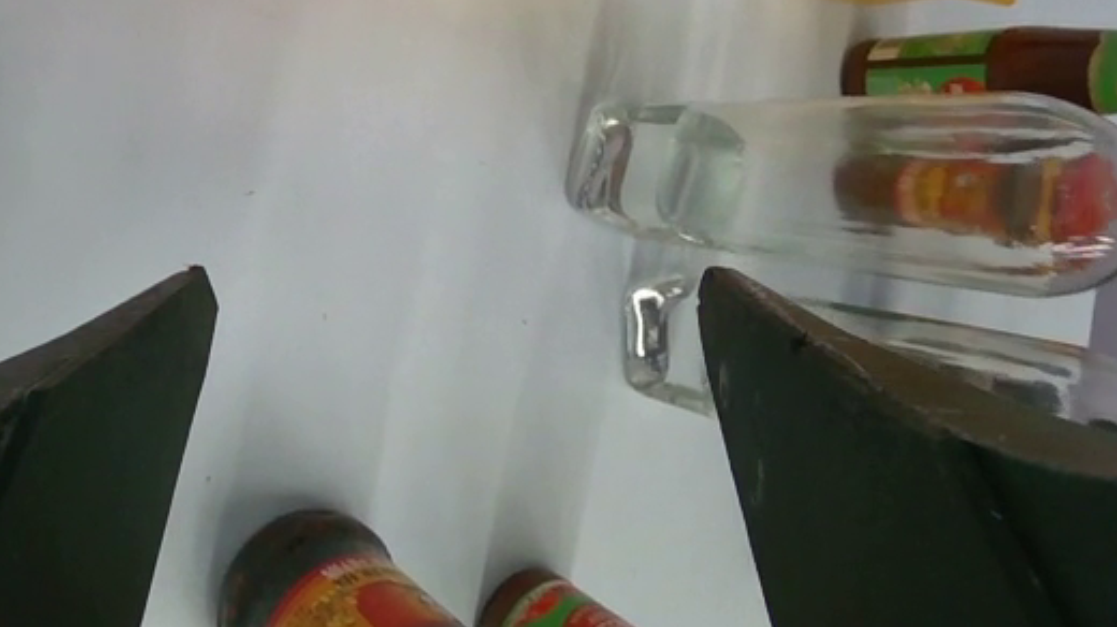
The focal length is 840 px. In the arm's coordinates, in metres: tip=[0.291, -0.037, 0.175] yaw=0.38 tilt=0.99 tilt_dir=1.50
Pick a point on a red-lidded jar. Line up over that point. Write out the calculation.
Red-lidded jar: pixel (318, 619)
Spot straight below the gripper: (192, 234)
Error right in the picture: about 0.020 m
Error up in the picture: about -0.117 m
Picture right, in the arm's axes = (cos(yaw), sin(yaw)) = (cos(0.38), sin(0.38)) = (0.929, 0.371)
Picture up, in the arm's axes = (-sin(yaw), cos(yaw)) = (-0.371, 0.929)
Move = error right * picture right + error up * picture up = 0.020 * (0.929, 0.371) + (-0.117) * (-0.371, 0.929) = (0.062, -0.101) m
Target = tip + move = (0.291, -0.037) + (0.062, -0.101) = (0.353, -0.138) m
Distance to move = sqrt(0.062^2 + (-0.101)^2) = 0.119 m
Lined up to begin with (within 0.02 m)? 0.119 >= 0.02, so no
